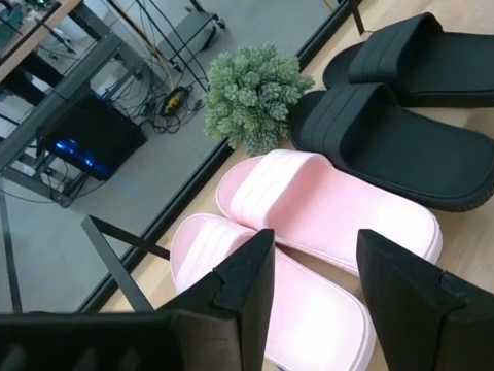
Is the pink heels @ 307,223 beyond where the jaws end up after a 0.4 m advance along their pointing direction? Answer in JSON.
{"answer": false}

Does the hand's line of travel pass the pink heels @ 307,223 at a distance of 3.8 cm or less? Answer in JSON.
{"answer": false}

